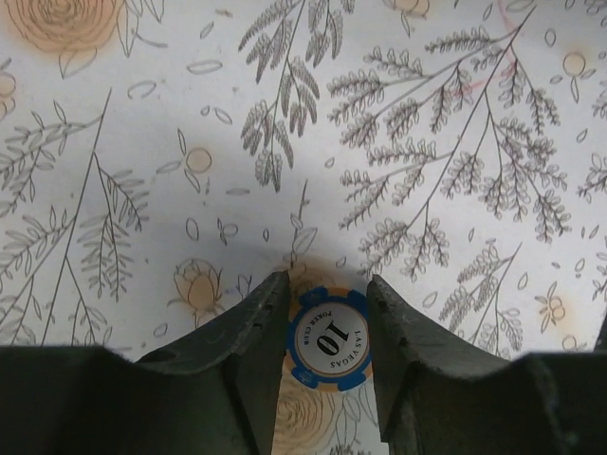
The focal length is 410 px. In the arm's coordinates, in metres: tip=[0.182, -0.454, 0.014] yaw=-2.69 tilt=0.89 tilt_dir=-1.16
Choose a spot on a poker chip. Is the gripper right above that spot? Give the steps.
Poker chip: pixel (328, 360)
Going straight down, the gripper lands at: (326, 283)
Offset right in the picture ≈ 0.001 m
Offset up in the picture ≈ -0.027 m
Picture right, in the arm's axes = (cos(yaw), sin(yaw)) = (cos(-2.69), sin(-2.69)) = (-0.900, -0.436)
Picture up, in the arm's axes = (-sin(yaw), cos(yaw)) = (0.436, -0.900)
Move = offset right × picture right + offset up × picture up = 0.001 × (-0.900, -0.436) + (-0.027) × (0.436, -0.900) = (-0.013, 0.024) m
New position = tip + move = (0.182, -0.454) + (-0.013, 0.024) = (0.169, -0.430) m
Distance to move = √((-0.013)² + 0.024²) = 0.027 m
Lined up (within 0.02 m)? 0.027 ≥ 0.02, so no
